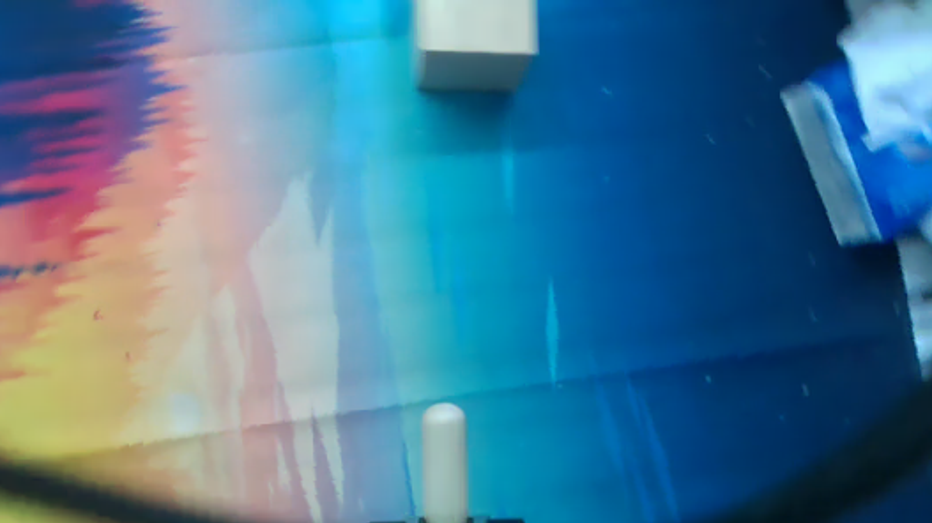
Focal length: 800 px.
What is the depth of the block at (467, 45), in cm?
41.3
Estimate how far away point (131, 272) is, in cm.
44.3
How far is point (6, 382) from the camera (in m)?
0.43
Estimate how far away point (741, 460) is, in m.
0.47
